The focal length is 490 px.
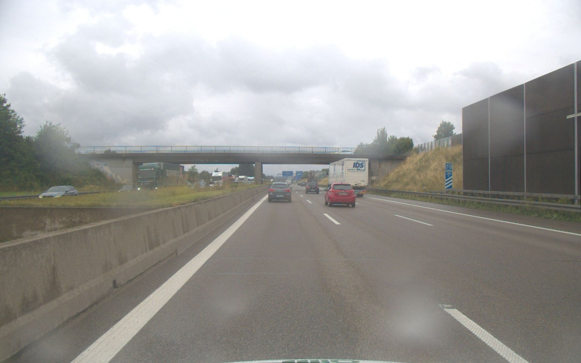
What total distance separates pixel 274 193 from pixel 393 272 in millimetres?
25545

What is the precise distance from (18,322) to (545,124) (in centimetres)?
2775

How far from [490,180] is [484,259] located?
25.4 meters

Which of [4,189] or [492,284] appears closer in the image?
[492,284]

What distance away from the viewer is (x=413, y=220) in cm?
2049

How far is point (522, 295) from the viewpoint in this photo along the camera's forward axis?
6.91 metres

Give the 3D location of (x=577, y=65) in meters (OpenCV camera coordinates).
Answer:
(13.68, -5.24, 23.71)

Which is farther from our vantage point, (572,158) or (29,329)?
(572,158)

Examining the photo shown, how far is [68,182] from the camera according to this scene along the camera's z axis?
235 ft

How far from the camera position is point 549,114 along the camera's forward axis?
26.1 m

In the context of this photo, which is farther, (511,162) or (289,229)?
(511,162)

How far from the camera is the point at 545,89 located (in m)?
26.5

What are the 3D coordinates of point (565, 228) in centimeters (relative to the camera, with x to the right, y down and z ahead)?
(972, 173, 1759)

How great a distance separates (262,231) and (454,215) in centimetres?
1317

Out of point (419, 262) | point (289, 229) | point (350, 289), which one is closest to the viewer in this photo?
point (350, 289)

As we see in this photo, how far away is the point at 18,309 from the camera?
414 cm

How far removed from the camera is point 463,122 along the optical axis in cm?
3847

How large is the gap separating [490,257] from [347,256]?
3114mm

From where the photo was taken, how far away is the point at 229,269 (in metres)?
8.68

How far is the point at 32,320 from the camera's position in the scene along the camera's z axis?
4271 millimetres

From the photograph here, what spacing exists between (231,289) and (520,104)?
27.1 meters

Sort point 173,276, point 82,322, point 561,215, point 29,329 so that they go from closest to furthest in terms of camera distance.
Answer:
point 29,329 < point 82,322 < point 173,276 < point 561,215

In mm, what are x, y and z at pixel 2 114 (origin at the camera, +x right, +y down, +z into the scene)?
(-43625, -9102, 72934)
